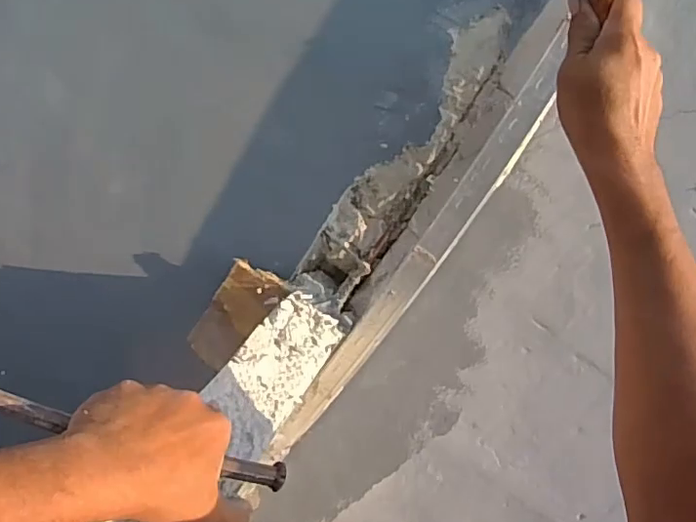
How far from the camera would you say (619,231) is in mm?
359

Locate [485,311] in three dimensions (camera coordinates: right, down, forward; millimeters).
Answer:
(152, 57, 651)

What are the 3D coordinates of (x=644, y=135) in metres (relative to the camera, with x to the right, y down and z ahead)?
(0.204, -0.079, 0.367)

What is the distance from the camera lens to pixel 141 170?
724 mm

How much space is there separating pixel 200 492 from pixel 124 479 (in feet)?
0.185

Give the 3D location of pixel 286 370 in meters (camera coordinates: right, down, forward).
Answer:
(-0.056, 0.103, 0.554)

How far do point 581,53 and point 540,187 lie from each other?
234mm

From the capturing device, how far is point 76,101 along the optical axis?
71.2 centimetres

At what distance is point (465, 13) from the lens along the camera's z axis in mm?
562

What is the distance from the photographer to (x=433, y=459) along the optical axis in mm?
719

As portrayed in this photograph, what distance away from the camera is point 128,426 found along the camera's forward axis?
32.8 centimetres

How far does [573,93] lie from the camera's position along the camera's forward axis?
0.377 metres

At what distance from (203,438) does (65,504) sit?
10.6 cm

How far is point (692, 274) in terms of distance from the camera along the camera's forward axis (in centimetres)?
33.4

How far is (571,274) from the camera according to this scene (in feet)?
2.005
